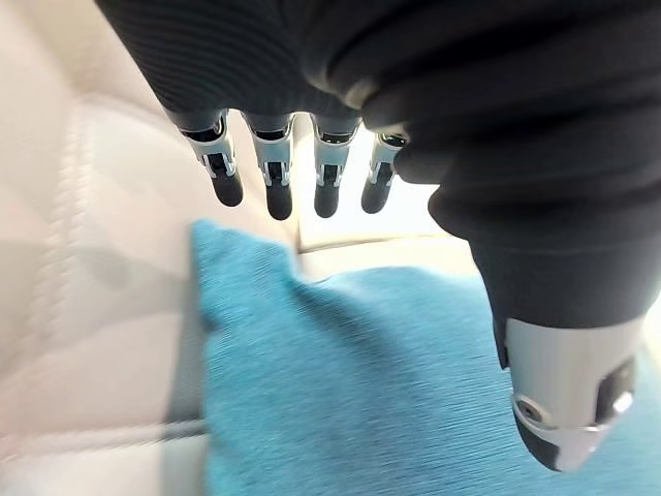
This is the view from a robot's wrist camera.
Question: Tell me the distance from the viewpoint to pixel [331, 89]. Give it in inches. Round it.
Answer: about 3 inches

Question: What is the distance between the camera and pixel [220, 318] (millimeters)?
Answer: about 195 millimeters

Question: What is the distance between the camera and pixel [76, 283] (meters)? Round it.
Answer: about 0.18 meters

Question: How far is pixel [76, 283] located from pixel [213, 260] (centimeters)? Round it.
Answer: about 7 centimeters

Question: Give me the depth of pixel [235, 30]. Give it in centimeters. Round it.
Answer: about 6 centimeters

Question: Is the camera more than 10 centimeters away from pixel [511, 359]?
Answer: no

